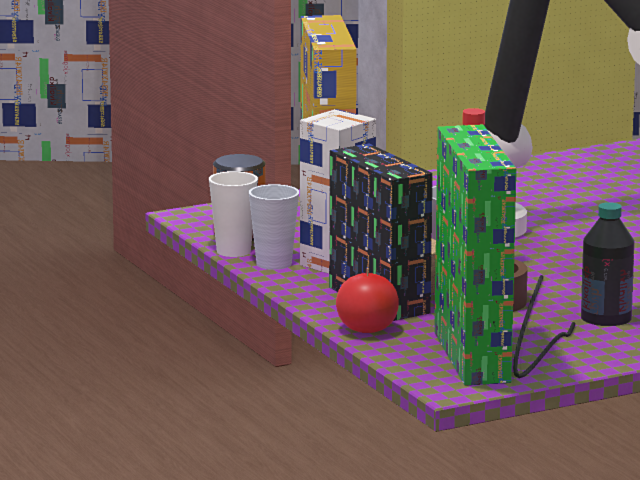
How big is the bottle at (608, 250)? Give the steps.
Actual size ≈ 16.0 cm
Endpoints: (605, 325), (610, 203)
Size in pixels = √((610 - 605)² + (325 - 203)²) = 122 px
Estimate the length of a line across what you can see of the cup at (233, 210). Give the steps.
Actual size ≈ 12.1 cm
Endpoints: (233, 171), (233, 256)
Size in pixels = 256 - 171 = 85 px
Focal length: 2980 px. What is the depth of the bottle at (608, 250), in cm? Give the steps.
Depth = focal length · actual size / size in pixels = 2980 · 16.0 / 122 = 390.8 cm
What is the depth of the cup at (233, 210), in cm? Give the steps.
Depth = focal length · actual size / size in pixels = 2980 · 12.1 / 85 = 424.2 cm
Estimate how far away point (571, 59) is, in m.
5.963
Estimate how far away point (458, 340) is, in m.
3.701
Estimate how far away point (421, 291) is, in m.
3.909
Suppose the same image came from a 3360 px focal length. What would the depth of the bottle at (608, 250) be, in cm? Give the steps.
Depth = focal length · actual size / size in pixels = 3360 · 16.0 / 122 = 440.7 cm
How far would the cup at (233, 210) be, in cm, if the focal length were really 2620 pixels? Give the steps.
Depth = focal length · actual size / size in pixels = 2620 · 12.1 / 85 = 373.0 cm
